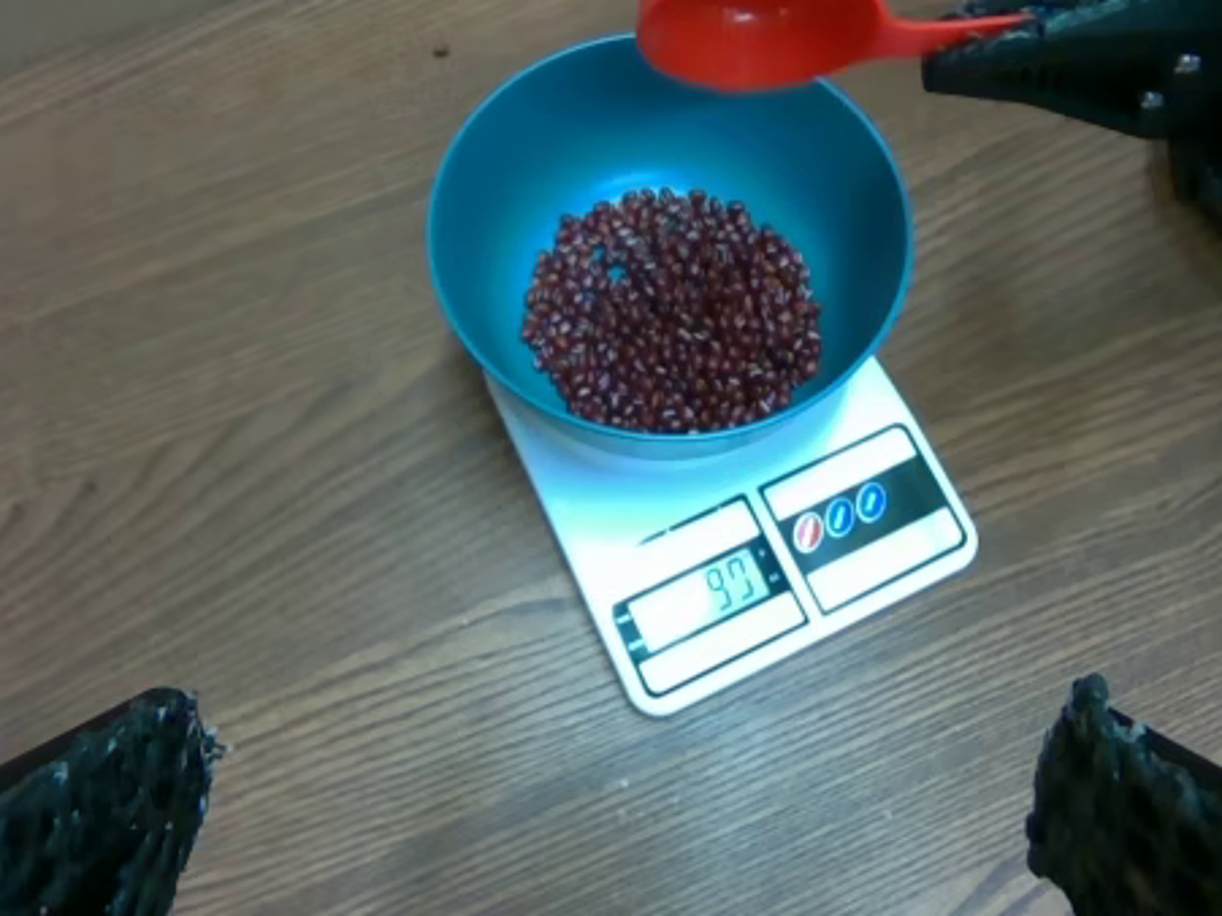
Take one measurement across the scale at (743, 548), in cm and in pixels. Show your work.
Actual span ≈ 14.9 cm
Edge pixels: (567, 555), (897, 398)
Span in pixels = √((897 - 567)² + (555 - 398)²) = 365 px
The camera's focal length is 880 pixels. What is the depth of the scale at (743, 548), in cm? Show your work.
Depth = focal length × actual span / span in pixels = 880 × 14.9 / 365 = 35.9 cm
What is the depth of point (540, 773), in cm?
33.0
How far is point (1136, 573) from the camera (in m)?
0.358
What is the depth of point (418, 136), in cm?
44.5
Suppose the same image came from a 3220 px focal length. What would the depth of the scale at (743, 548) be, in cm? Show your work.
Depth = focal length × actual span / span in pixels = 3220 × 14.9 / 365 = 131.4 cm
